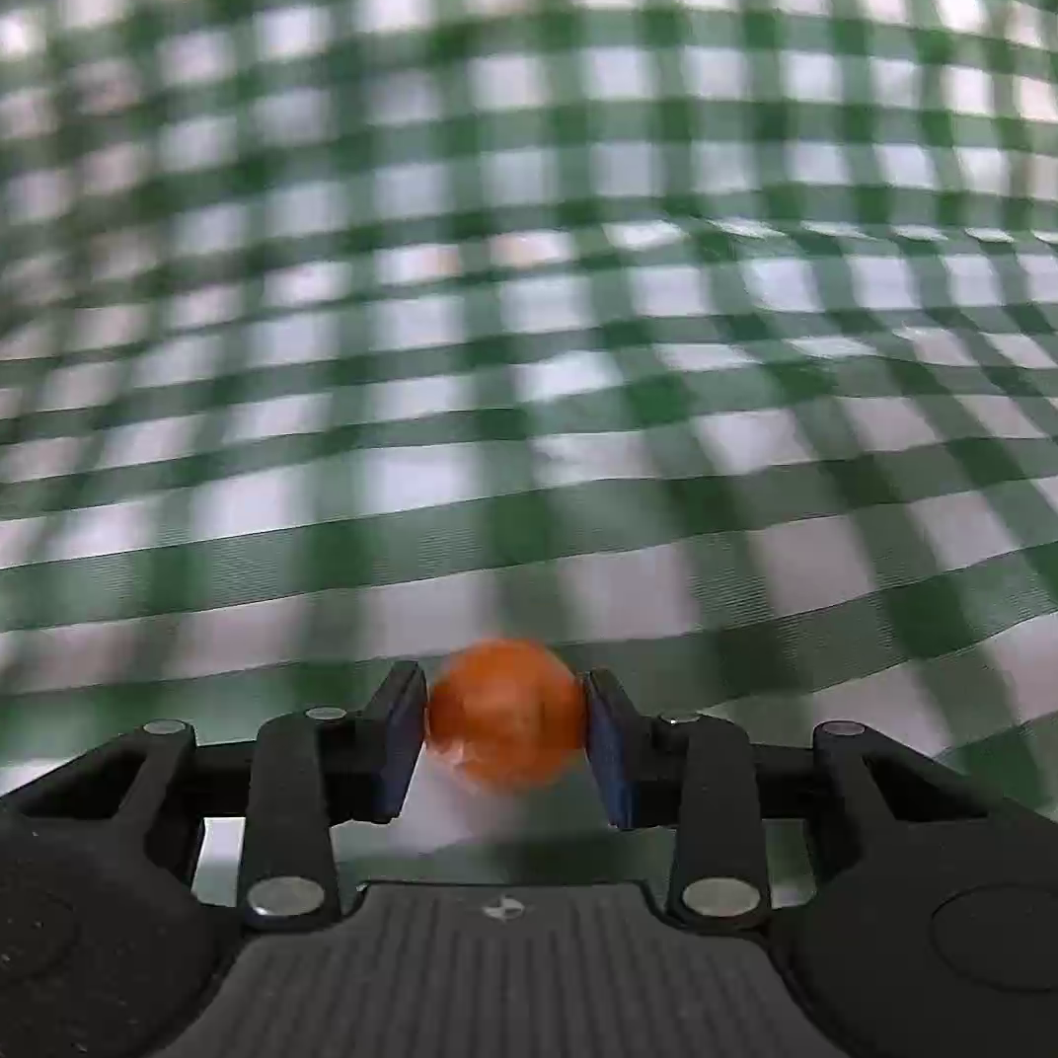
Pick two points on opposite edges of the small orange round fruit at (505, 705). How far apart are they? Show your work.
True size ≈ 2.7 cm
Edges: (505, 640), (505, 789)
Size in pixels = 789 − 640 = 149 px
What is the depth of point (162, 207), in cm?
37.4
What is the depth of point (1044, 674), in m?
0.16
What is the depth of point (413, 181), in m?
0.38
